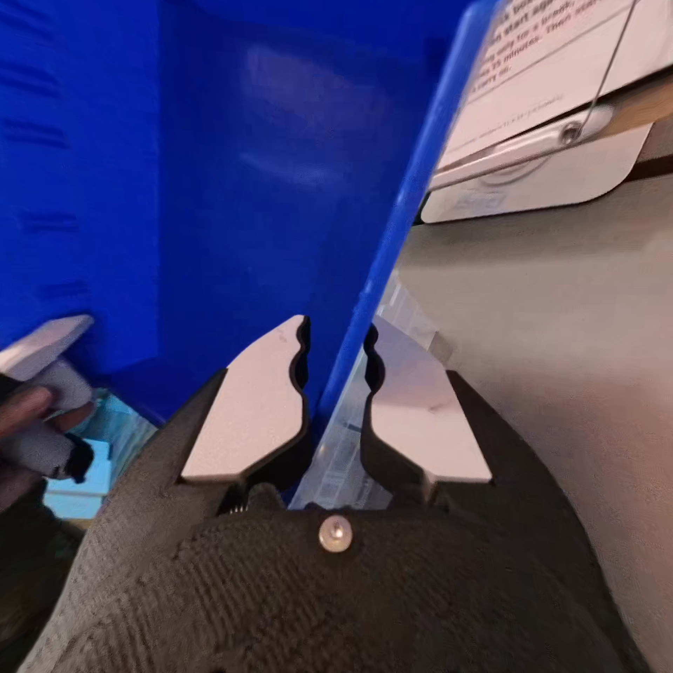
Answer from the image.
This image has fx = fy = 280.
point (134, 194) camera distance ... 194 millimetres
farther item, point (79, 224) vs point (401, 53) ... Point (79, 224)
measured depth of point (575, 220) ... 265 millimetres
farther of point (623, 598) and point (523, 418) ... Point (523, 418)
